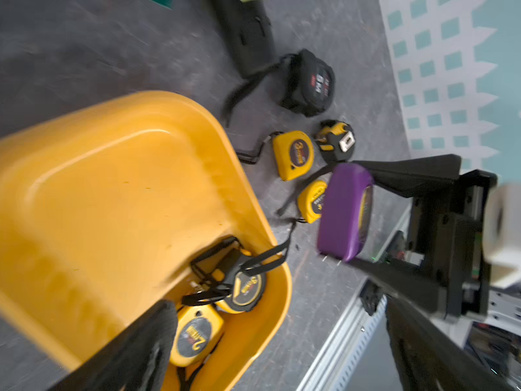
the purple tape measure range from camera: 173 mm.
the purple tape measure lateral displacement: Right by 57 mm.
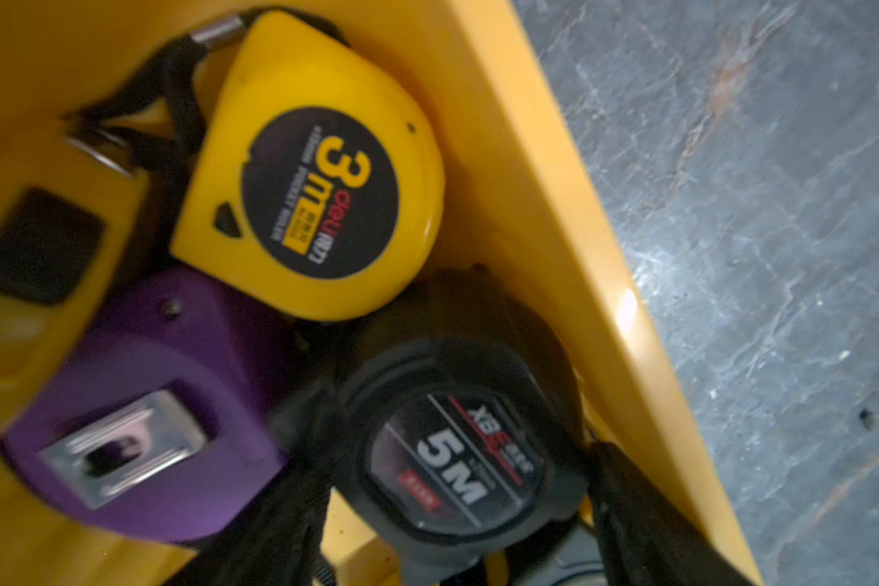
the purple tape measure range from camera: 82 mm.
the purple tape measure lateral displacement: Left by 72 mm.
